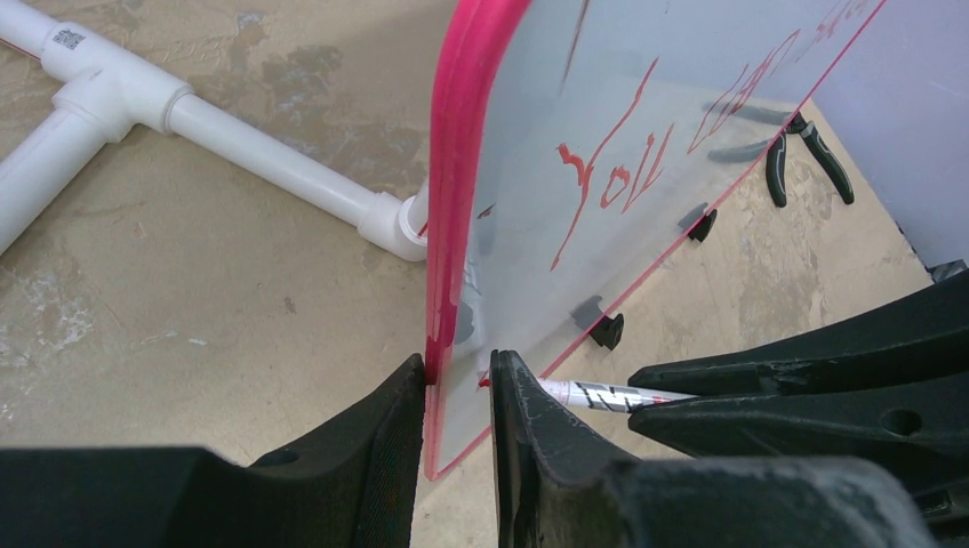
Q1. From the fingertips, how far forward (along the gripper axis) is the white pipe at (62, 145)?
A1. ~14.3 cm

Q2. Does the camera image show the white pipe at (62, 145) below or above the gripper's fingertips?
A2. Above

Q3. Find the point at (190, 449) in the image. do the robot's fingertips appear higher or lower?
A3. Higher

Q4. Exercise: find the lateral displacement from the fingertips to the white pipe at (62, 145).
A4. Left by 21.8 cm

